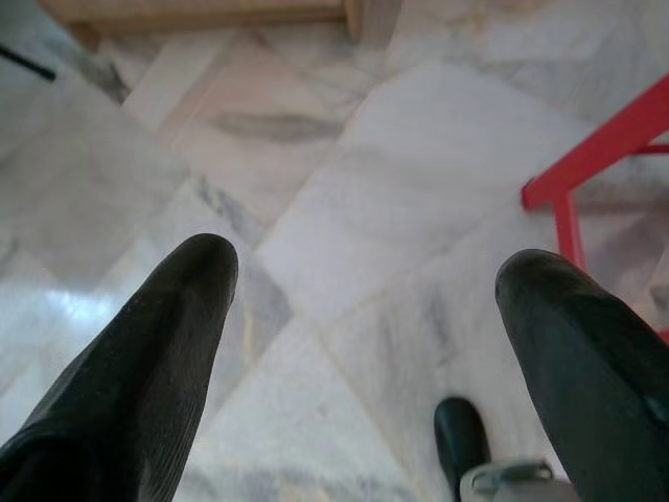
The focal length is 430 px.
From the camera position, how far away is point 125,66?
0.888 metres

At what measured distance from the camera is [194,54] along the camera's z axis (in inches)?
34.32

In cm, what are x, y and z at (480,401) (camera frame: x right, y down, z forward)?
(20.9, 22.2, 62.2)

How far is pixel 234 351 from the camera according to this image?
692 millimetres

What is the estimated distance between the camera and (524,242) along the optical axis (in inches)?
26.74

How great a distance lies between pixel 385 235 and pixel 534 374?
0.630 meters

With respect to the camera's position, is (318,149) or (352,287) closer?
(352,287)

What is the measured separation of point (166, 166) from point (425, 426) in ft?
2.182

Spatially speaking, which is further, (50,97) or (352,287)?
(50,97)

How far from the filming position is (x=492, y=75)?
77.9cm

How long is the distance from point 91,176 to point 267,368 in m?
0.548

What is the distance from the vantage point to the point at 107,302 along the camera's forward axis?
0.782 metres

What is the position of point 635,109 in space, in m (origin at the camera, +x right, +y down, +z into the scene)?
(0.288, -0.138, 0.406)

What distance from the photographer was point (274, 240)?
2.418 feet

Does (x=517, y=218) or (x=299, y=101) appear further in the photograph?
(x=299, y=101)

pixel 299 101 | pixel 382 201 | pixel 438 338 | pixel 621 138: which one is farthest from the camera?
pixel 299 101

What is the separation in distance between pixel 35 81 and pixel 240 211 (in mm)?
596

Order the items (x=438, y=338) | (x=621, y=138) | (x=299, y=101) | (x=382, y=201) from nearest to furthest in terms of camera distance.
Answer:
(x=621, y=138), (x=438, y=338), (x=382, y=201), (x=299, y=101)

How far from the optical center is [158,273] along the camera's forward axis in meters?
0.083

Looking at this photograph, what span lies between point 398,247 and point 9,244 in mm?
785

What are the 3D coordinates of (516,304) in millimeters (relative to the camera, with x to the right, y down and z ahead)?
(39, 12, 92)

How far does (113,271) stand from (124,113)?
0.332m

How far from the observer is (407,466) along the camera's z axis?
0.606 metres
